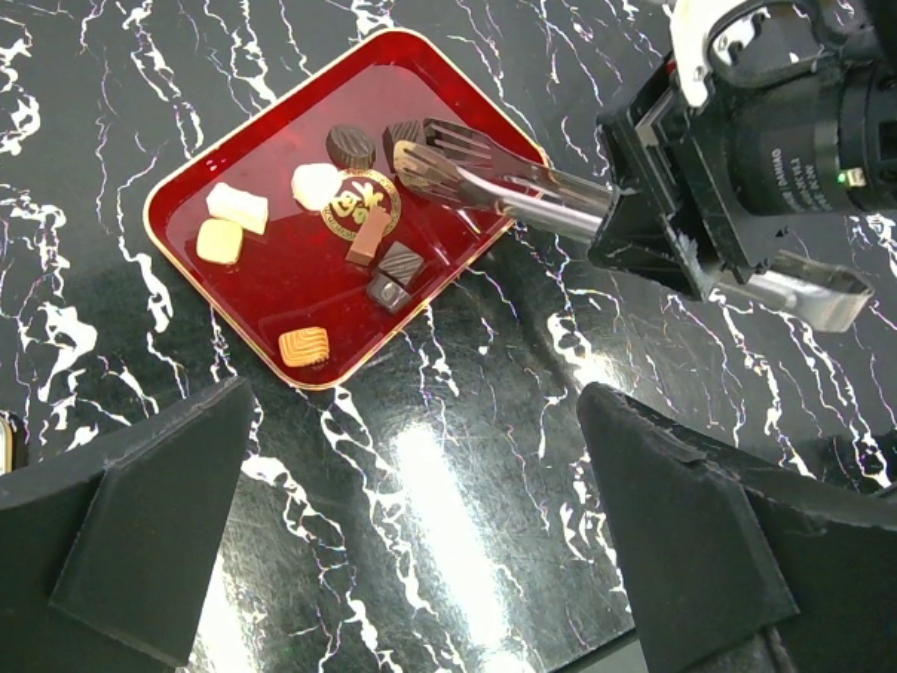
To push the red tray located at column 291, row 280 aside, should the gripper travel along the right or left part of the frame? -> left
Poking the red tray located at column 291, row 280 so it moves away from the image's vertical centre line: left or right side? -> right
